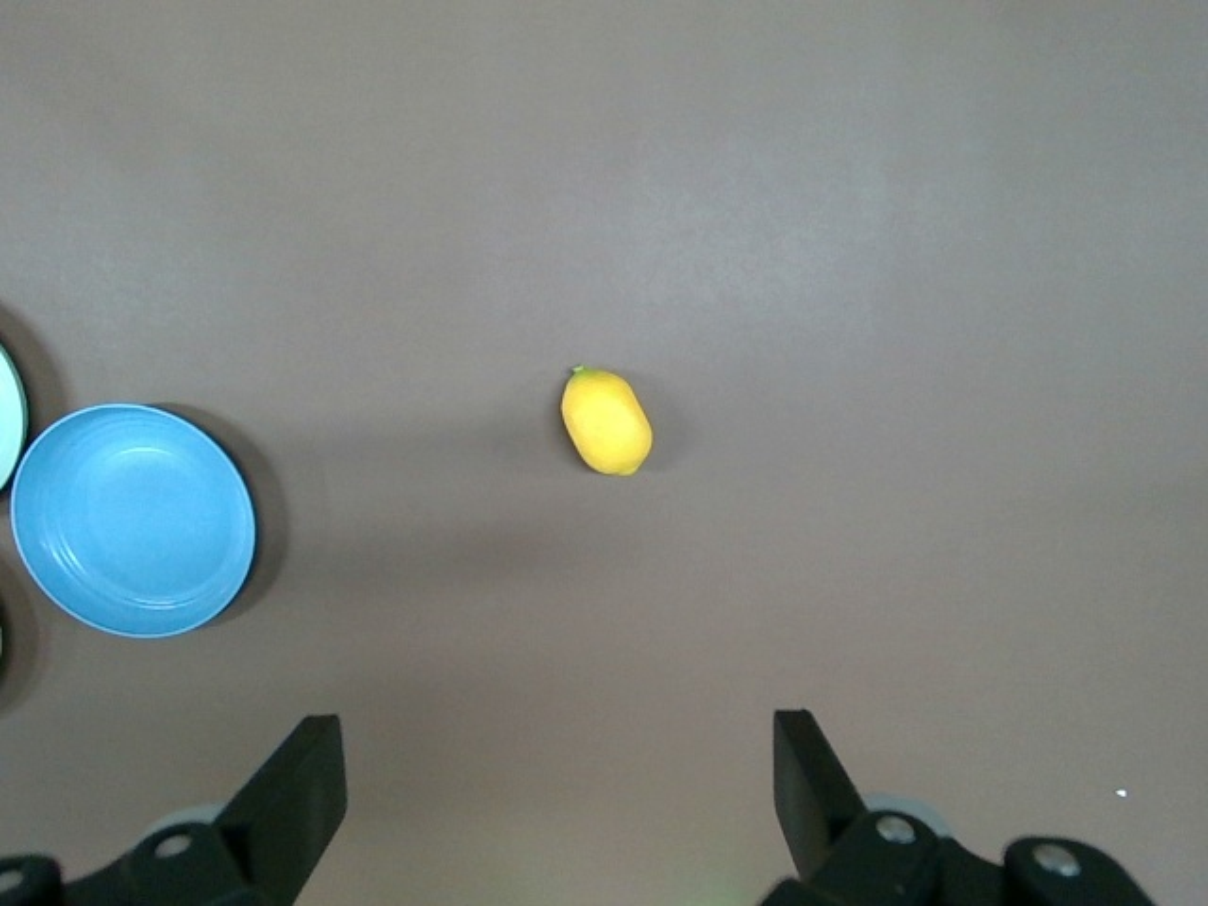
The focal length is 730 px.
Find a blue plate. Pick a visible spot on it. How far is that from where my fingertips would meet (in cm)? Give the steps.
Where the fingertips would meet: at (560, 721), depth ≈ 16.4 cm
Blue plate: at (133, 508), depth ≈ 60.4 cm
Forward = object depth - fingertip depth = 60.4 - 16.4 = 44.0 cm
Right of the fingertips ≈ -38.6 cm
Down from the fingertips ≈ -1.6 cm
Total distance = √(forward² + right² + down²) = √(44.0² + (-38.6)² + (-1.6)²) = 58.6 cm
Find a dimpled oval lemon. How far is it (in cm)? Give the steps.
Position in the image: (610, 433)
Edge pixels: (578, 366), (632, 474)
Size in the image = √((632 - 578)² + (474 - 366)²) = 121 px
True size ≈ 9.3 cm
Depth = focal length · true size / size in the image = 730 · 9.3 / 121 = 56.1 cm
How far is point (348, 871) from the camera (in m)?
0.676
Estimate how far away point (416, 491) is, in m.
0.612
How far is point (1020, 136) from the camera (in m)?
0.560
